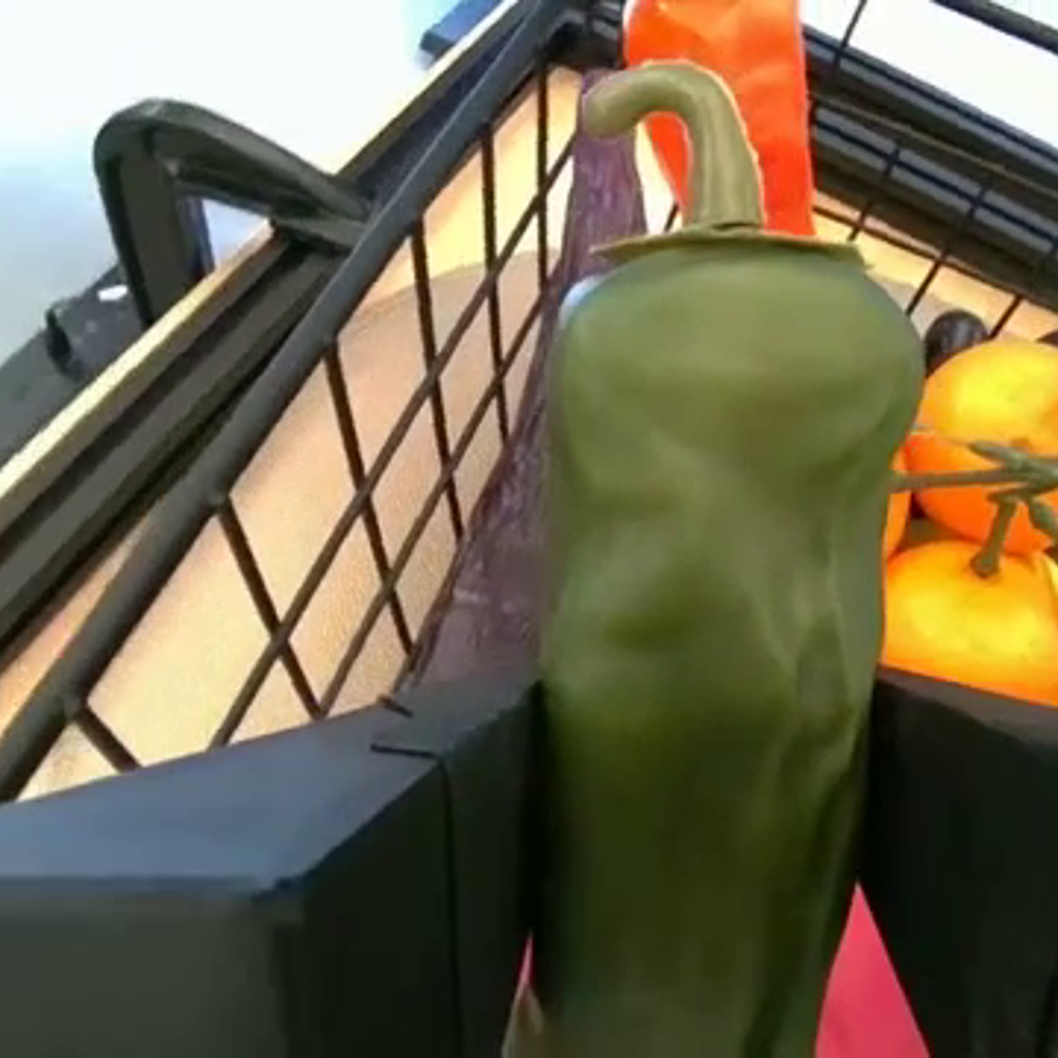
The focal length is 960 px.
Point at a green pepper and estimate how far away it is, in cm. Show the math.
Pixel: (709, 442)
Endpoints: (551, 556), (880, 576)
Span in the image = sqrt((880 - 551)^2 + (576 - 556)^2) = 330 px
True span: about 3.3 cm
Depth = focal length * true span / span in the image = 960 * 3.3 / 330 = 9.6 cm
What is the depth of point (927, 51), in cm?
47.3
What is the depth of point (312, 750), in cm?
6.3
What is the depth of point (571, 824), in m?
0.091
